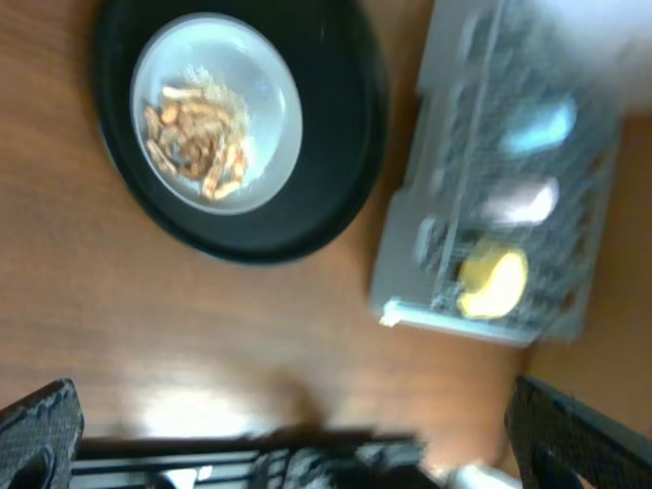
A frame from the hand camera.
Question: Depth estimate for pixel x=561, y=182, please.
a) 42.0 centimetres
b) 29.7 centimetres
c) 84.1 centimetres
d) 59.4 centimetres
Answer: c

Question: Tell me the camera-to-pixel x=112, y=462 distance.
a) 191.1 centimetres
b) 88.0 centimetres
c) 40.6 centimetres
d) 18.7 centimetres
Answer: c

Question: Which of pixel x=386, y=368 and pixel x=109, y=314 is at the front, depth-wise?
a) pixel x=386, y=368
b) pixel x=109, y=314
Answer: b

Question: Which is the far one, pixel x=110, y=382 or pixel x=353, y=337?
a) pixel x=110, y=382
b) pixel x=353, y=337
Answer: b

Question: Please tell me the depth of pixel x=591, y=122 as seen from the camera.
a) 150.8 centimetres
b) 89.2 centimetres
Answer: b

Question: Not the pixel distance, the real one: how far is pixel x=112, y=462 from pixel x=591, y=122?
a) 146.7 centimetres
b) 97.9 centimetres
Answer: b

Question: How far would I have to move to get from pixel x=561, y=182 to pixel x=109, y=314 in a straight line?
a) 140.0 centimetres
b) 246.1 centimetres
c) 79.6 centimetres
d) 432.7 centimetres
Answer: c

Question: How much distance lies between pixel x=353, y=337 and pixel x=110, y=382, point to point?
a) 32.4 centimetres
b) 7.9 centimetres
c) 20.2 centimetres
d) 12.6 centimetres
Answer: a

